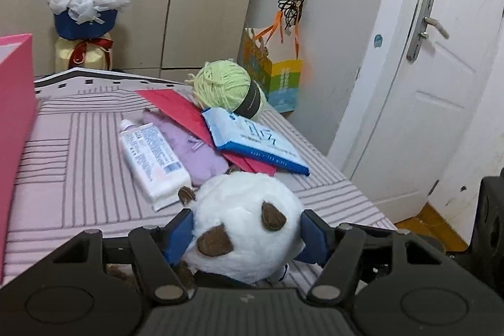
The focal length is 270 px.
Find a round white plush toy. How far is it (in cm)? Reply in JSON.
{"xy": [246, 229], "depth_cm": 14.3}
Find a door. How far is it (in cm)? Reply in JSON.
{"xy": [418, 89], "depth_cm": 73.6}
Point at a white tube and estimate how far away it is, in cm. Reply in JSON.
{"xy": [153, 161], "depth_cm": 23.6}
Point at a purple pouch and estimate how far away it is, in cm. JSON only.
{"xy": [192, 150], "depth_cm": 26.1}
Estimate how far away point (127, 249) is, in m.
0.089
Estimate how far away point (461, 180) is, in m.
1.123
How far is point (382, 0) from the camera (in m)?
0.523
